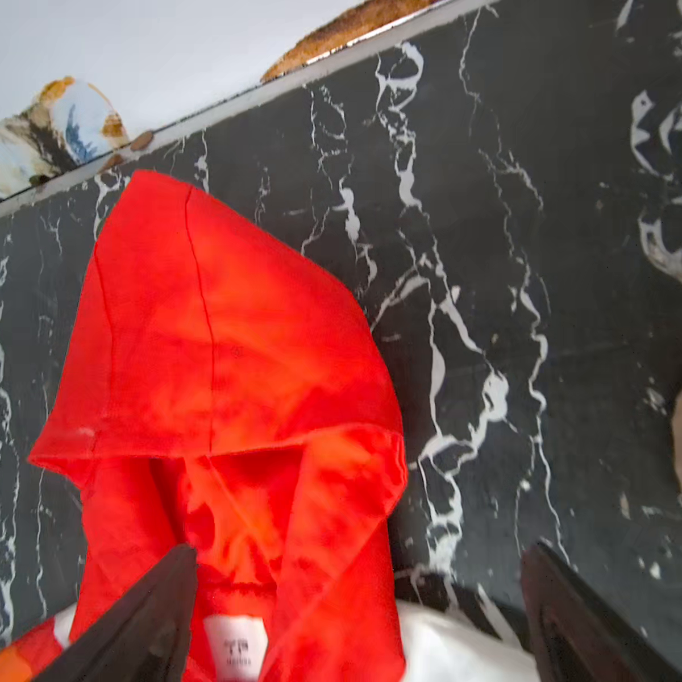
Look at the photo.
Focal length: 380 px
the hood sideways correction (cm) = 6.6 left
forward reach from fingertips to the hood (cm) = 7.9
